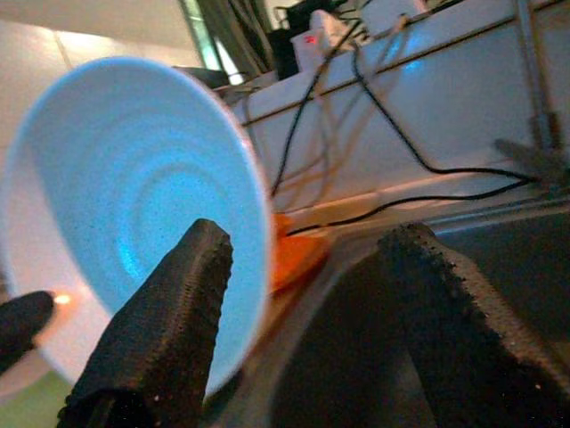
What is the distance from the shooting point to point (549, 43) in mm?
395

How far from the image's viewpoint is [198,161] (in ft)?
0.580

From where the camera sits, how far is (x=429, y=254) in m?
0.078

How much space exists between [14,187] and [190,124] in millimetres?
111

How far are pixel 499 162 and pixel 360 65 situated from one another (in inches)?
8.51

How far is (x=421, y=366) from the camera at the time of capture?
0.079 meters

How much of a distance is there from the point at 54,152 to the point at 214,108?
117 millimetres

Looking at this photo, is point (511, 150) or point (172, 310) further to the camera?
point (511, 150)

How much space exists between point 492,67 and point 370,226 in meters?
0.244

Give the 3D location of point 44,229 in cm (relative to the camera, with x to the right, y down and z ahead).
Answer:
(-13.9, 1.3, 20.2)

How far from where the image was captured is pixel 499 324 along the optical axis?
0.060 meters

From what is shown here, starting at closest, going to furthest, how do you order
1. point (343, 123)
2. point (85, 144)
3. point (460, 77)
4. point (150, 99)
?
point (150, 99) < point (85, 144) < point (460, 77) < point (343, 123)

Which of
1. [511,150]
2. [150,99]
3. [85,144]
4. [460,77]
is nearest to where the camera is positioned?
[150,99]

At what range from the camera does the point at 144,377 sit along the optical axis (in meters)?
0.054

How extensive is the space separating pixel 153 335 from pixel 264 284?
0.243 feet

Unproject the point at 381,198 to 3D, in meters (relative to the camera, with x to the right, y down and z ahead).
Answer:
(0.143, -0.014, 0.528)

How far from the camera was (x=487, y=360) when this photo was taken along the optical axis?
60 mm

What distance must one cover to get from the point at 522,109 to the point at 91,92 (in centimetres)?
45.3

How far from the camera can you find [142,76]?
155mm

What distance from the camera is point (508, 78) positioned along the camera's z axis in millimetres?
415

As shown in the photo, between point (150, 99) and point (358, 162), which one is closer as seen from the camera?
point (150, 99)

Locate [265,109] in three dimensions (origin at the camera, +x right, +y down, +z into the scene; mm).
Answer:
(-31, -152, 544)
